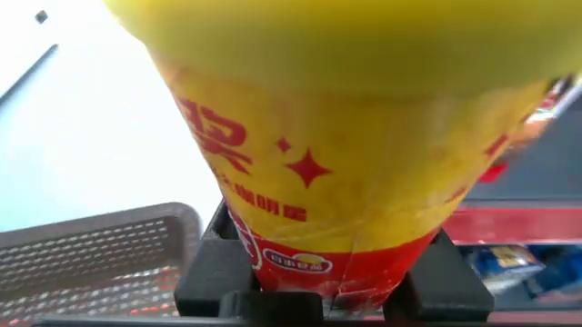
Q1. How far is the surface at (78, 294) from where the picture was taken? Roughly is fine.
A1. About 329mm.

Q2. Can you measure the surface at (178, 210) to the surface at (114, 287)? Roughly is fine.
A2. About 123mm.

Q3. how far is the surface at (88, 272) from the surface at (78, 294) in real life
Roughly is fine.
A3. About 28mm.

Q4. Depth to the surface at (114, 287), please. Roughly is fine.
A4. About 335mm.

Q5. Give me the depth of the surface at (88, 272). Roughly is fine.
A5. About 327mm.

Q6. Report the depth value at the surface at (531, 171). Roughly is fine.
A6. About 301mm.

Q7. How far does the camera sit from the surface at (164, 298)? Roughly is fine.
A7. About 331mm.

